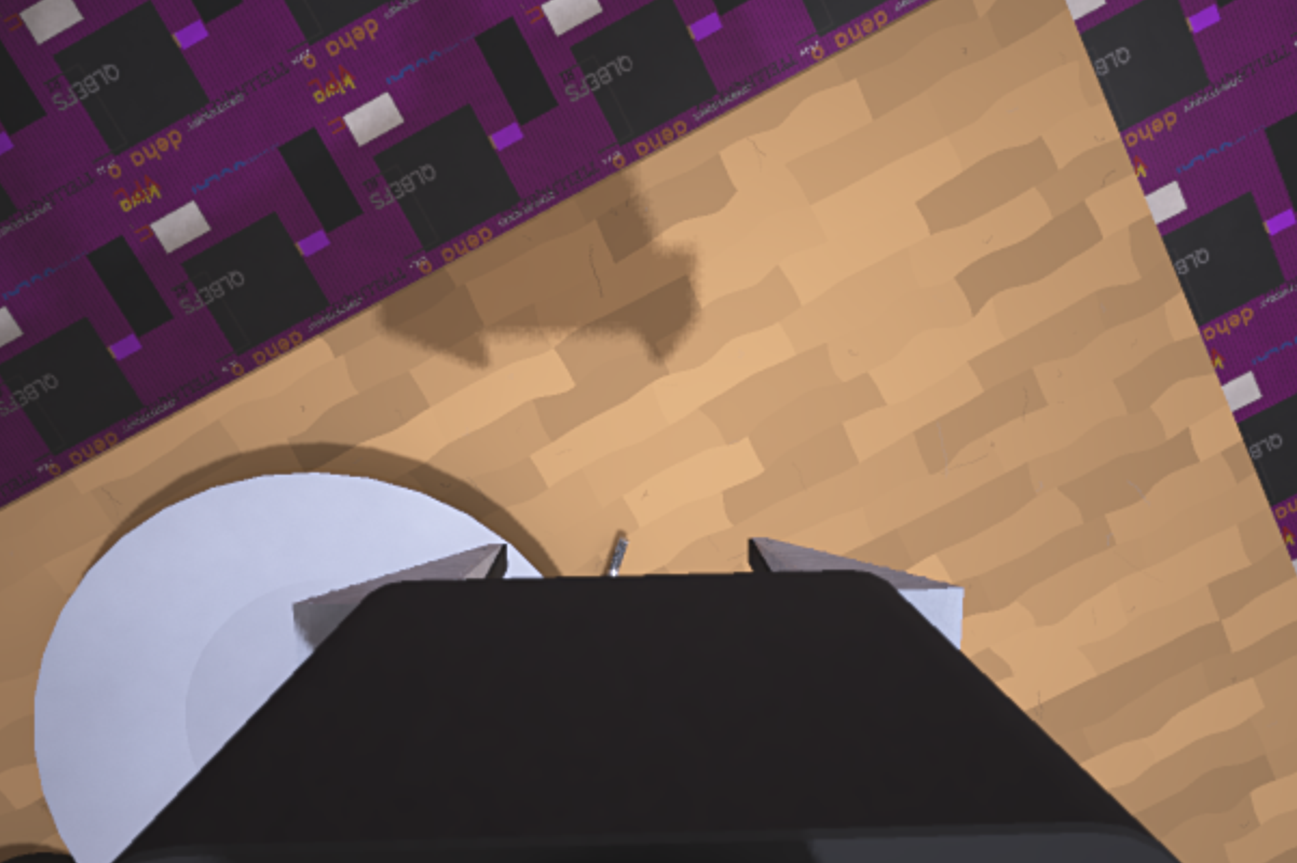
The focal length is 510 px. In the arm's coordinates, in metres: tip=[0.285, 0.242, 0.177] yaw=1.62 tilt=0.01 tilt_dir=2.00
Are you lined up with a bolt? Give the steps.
Bolt: pixel (618, 557)
Going straight down, the gripper lands at: (623, 464)
Error right in the image ~ -0.003 m
Error up in the image ~ -0.042 m
Image right, in the arm's axes = (cos(yaw), sin(yaw)) = (cos(1.62), sin(1.62)) = (-0.049, 0.999)
Image up, in the arm's axes = (-sin(yaw), cos(yaw)) = (-0.999, -0.049)
Move = error right * image right + error up * image up = -0.003 * (-0.049, 0.999) + (-0.042) * (-0.999, -0.049) = (0.042, -0.001) m
New position = tip + move = (0.285, 0.242) + (0.042, -0.001) = (0.327, 0.241) m
Length of the move = sqrt(0.042**2 + (-0.001)**2) = 0.042 m
Lined up (within 0.02 m)? 0.042 >= 0.02, so no
